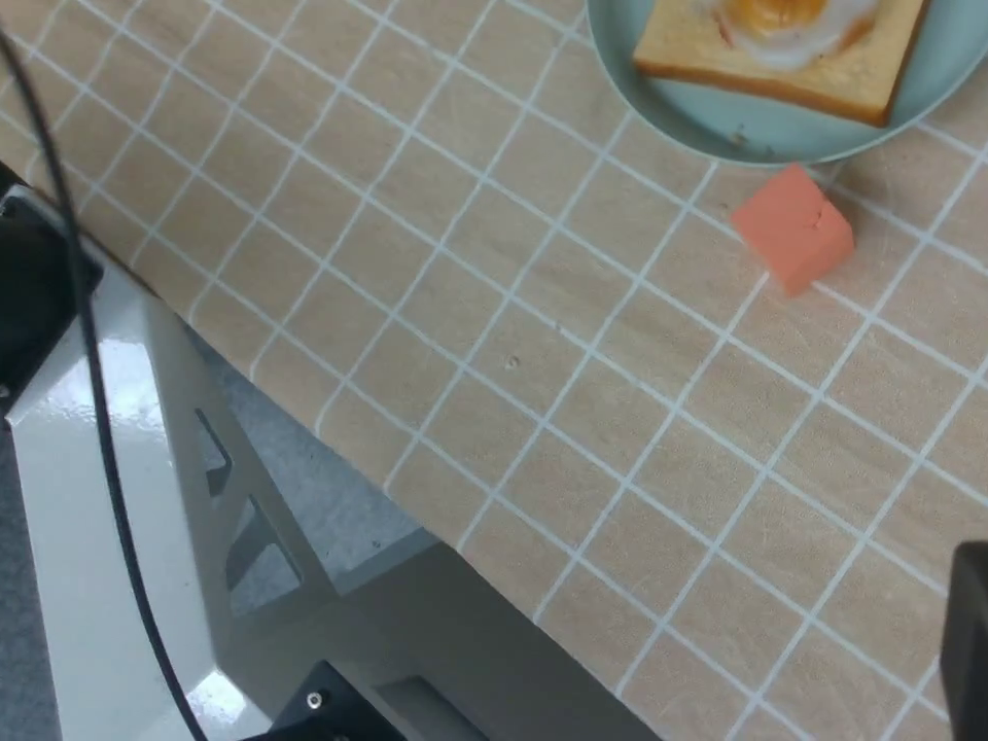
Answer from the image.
Measure the width of the orange-red block from the image. Best guess: 36 mm.
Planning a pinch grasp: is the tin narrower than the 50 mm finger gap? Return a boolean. I don't see any tin in this image.
